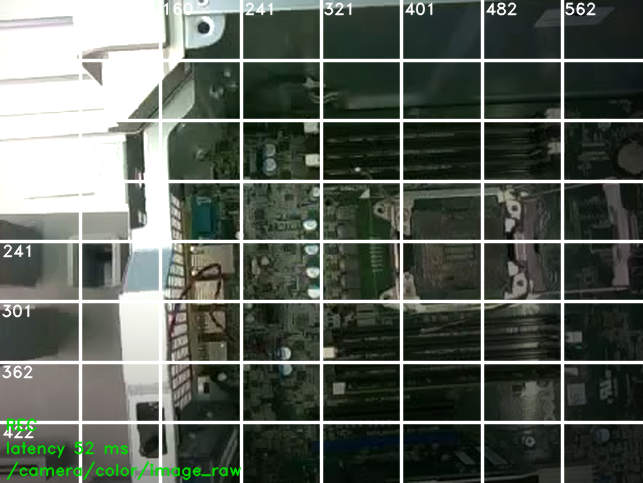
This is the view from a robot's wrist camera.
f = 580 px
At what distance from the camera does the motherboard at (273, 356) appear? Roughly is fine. 35 cm
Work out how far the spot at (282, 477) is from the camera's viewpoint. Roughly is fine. 34 cm
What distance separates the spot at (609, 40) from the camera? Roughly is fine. 29 cm
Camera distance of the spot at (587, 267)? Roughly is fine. 37 cm
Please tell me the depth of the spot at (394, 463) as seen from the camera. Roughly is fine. 30 cm
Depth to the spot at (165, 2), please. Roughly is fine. 21 cm
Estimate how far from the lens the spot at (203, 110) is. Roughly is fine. 25 cm
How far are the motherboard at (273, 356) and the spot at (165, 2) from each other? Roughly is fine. 21 cm
